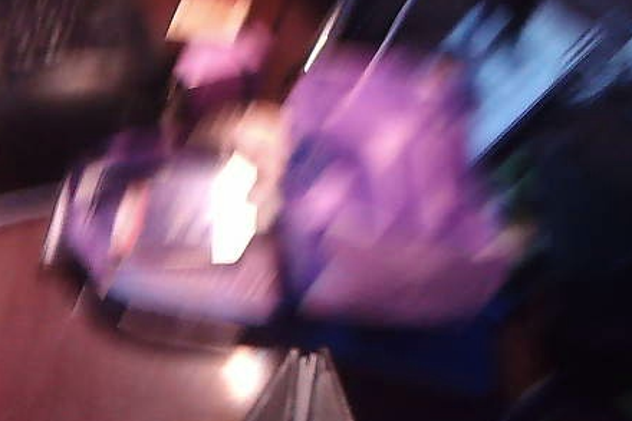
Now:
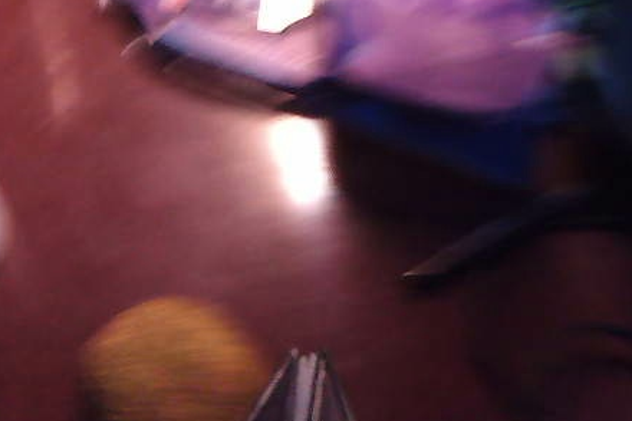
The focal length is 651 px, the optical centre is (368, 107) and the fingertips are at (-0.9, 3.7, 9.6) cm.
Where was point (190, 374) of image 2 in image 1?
out of view
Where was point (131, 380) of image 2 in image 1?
out of view
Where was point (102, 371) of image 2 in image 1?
out of view
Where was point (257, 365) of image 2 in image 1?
out of view
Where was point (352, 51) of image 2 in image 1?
[317, 280]
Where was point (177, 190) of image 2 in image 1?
out of view
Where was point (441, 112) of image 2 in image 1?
[403, 328]
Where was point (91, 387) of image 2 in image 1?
out of view
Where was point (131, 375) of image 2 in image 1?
out of view
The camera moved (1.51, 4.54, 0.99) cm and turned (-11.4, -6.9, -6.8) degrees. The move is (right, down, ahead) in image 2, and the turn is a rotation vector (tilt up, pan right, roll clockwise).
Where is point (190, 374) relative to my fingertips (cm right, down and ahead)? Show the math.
Match in image 1: out of view, so can't triangulate
Depth ≈ 21.0 cm
Right of the camera = (x - centre x) × depth / focal length = (190 - 368) × 21.0 / 651 = -5.7 cm
Down from the camera = (y - centre y) × depth / focal length = (374 - 107) × 21.0 / 651 = 8.6 cm
From the fingertips = (right, down, depth) - fingertips = (-5.7, 8.6, 21.0) - (-0.9, 3.7, 9.6) = (-4.8, 4.9, 11.4) cm
Between the fingers? no
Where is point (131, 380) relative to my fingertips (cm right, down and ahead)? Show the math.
Match in image 1: out of view, so can't triangulate
Depth ≈ 20.8 cm
Right of the camera = (x - centre x) × depth / focal length = (131 - 368) × 20.8 / 651 = -7.6 cm
Down from the camera = (y - centre y) × depth / focal length = (380 - 107) × 20.8 / 651 = 8.7 cm
From the fingertips = (right, down, depth) - fingertips = (-7.6, 8.7, 20.8) - (-0.9, 3.7, 9.6) = (-6.7, 5.0, 11.2) cm
Between the fingers? no
